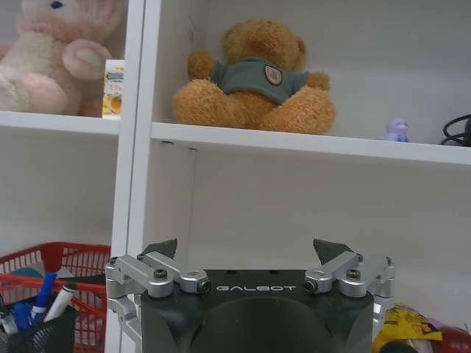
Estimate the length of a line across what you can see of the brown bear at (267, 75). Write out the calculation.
Physical size ~ 22.3 cm
Edge pixels: (188, 69), (329, 80)
Apparent size = sqrt((329 - 188)**2 + (80 - 69)**2) = 141 px
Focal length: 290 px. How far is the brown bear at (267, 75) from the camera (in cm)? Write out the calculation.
Distance from the camera = focal length * physical size / apparent size = 290 * 22.3 / 141 = 45.9 cm
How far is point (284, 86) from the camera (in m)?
0.445
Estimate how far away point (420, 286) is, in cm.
54.3
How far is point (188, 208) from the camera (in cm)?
55.3
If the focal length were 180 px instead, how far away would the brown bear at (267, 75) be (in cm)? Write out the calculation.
Distance from the camera = focal length * physical size / apparent size = 180 * 22.3 / 141 = 28.5 cm
